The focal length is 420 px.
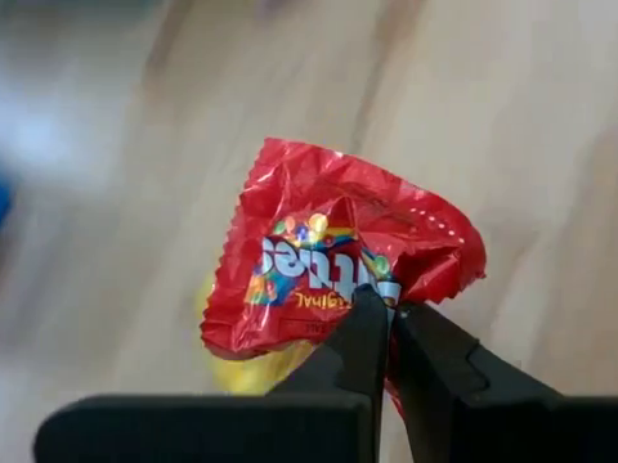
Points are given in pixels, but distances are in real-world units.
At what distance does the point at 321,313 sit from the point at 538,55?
0.569ft

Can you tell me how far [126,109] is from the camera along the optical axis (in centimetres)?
22.3

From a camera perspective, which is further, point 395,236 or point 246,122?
point 246,122

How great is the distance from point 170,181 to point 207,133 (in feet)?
0.099

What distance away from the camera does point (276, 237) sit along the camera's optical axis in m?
0.116

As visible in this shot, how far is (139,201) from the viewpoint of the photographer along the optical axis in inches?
8.29

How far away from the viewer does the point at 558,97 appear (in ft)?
0.613

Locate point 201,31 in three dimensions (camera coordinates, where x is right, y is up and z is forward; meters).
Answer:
(-0.056, 0.105, 0.225)

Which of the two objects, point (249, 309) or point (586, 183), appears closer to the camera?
point (249, 309)

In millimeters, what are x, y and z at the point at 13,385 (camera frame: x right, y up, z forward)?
(-134, -70, 202)

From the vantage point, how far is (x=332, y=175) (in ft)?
0.377

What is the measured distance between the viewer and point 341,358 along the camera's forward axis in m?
0.068

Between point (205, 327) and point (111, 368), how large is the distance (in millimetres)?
101

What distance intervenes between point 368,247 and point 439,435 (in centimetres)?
4.9

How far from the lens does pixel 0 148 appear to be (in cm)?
23.0

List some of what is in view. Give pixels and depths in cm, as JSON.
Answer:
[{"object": "yellow packet", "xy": [233, 371], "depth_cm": 18.1}, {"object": "red candy packet", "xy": [319, 263], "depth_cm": 11.1}]

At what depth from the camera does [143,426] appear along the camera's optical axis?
1.46 inches
